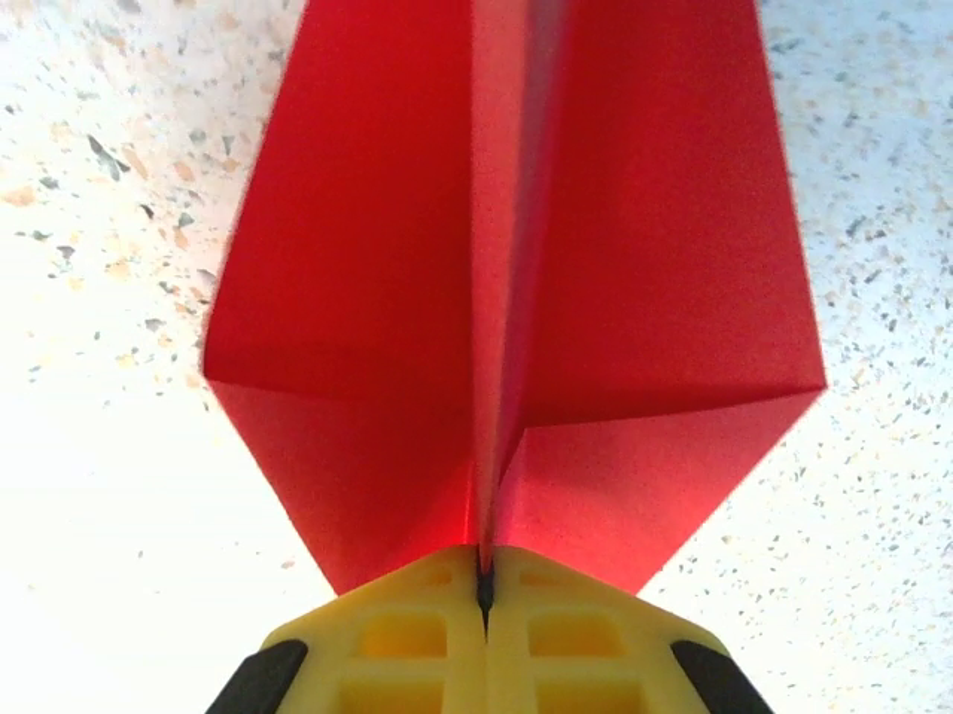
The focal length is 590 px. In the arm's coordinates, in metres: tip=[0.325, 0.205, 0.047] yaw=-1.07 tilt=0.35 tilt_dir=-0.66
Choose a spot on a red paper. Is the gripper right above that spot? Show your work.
Red paper: pixel (468, 286)
Spot straight below the gripper: (450, 509)
Gap right in the image ≈ 0.006 m
Gap up in the image ≈ 0.042 m
Image right, in the arm's axes = (cos(yaw), sin(yaw)) = (cos(-1.07), sin(-1.07)) = (0.480, -0.877)
Image up, in the arm's axes = (-sin(yaw), cos(yaw)) = (0.877, 0.480)
Move = gap right × image right + gap up × image up = 0.006 × (0.480, -0.877) + 0.042 × (0.877, 0.480) = (0.040, 0.015) m
Target = tip + move = (0.325, 0.205) + (0.040, 0.015) = (0.365, 0.220) m
Length of the move = √(0.040² + 0.015²) = 0.043 m
Lined up (within 0.02 m)? 0.043 ≥ 0.02, so no
